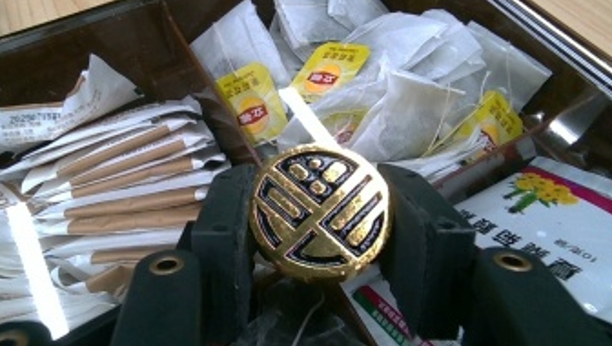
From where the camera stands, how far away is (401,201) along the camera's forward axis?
3.26 inches

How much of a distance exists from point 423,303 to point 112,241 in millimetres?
90

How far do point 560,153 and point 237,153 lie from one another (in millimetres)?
129

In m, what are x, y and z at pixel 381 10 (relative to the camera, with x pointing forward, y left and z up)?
(0.198, -0.037, 0.081)

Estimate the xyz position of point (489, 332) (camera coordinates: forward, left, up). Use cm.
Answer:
(6.7, -3.0, -2.6)

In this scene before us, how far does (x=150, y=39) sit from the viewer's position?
171mm

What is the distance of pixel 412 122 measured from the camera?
152mm

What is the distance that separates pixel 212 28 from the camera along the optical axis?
0.579 ft

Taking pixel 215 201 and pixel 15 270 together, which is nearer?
pixel 215 201

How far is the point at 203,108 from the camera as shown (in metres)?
0.166

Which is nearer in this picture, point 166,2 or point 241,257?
point 241,257

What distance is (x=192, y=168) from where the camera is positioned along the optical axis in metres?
0.141

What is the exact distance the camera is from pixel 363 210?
84mm

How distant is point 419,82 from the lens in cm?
15.1

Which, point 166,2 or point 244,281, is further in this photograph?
point 166,2

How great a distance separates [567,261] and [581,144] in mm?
63

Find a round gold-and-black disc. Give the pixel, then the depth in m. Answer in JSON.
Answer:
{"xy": [319, 215], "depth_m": 0.084}

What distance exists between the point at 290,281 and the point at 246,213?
0.022 metres
